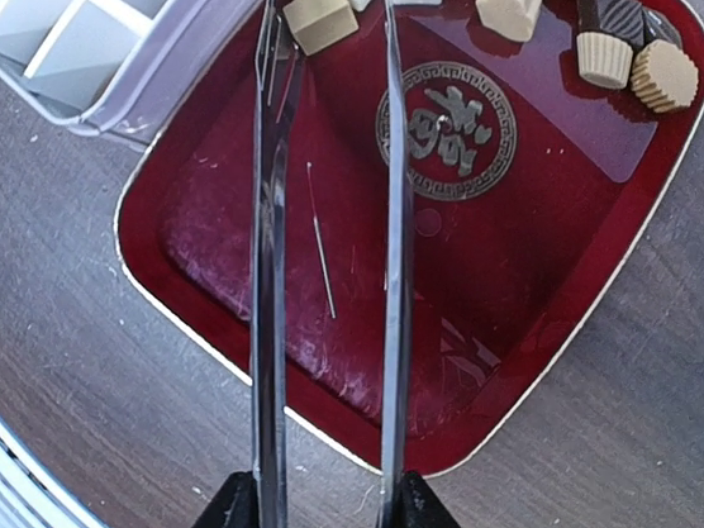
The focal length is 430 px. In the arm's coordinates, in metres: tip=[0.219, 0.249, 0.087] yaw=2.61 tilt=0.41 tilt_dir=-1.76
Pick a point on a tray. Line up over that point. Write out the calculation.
Tray: pixel (534, 205)
Spot straight below the gripper: (350, 391)
Error right in the image ~ 0.074 m
Error up in the image ~ 0.072 m
Image right, in the arm's axes = (cos(yaw), sin(yaw)) = (cos(2.61), sin(2.61)) = (-0.862, 0.507)
Image up, in the arm's axes = (-sin(yaw), cos(yaw)) = (-0.507, -0.862)
Move = error right * image right + error up * image up = 0.074 * (-0.862, 0.507) + 0.072 * (-0.507, -0.862) = (-0.100, -0.025) m
Goal = tip + move = (0.219, 0.249) + (-0.100, -0.025) = (0.119, 0.224) m
Distance to move = sqrt((-0.100)**2 + (-0.025)**2) = 0.103 m
Lined up already (within 0.02 m)? 0.103 >= 0.02, so no
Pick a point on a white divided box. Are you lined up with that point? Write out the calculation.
White divided box: pixel (71, 23)
Spot straight below the gripper: (350, 391)
Error right in the image ~ -0.091 m
Error up in the image ~ 0.141 m
Image right, in the arm's axes = (cos(yaw), sin(yaw)) = (cos(2.61), sin(2.61)) = (-0.862, 0.507)
Image up, in the arm's axes = (-sin(yaw), cos(yaw)) = (-0.507, -0.862)
Move = error right * image right + error up * image up = -0.091 * (-0.862, 0.507) + 0.141 * (-0.507, -0.862) = (0.007, -0.168) m
Goal = tip + move = (0.219, 0.249) + (0.007, -0.168) = (0.226, 0.081) m
Distance to move = sqrt(0.007**2 + (-0.168)**2) = 0.168 m
Lined up (within 0.02 m)? 0.168 >= 0.02, so no
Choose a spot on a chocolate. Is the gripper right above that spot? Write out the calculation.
Chocolate: pixel (610, 13)
Spot straight below the gripper: (350, 391)
Error right in the image ~ 0.111 m
Error up in the image ~ 0.149 m
Image right, in the arm's axes = (cos(yaw), sin(yaw)) = (cos(2.61), sin(2.61)) = (-0.862, 0.507)
Image up, in the arm's axes = (-sin(yaw), cos(yaw)) = (-0.507, -0.862)
Move = error right * image right + error up * image up = 0.111 * (-0.862, 0.507) + 0.149 * (-0.507, -0.862) = (-0.171, -0.072) m
Goal = tip + move = (0.219, 0.249) + (-0.171, -0.072) = (0.048, 0.177) m
Distance to move = sqrt((-0.171)**2 + (-0.072)**2) = 0.186 m
Lined up (within 0.02 m)? 0.186 >= 0.02, so no
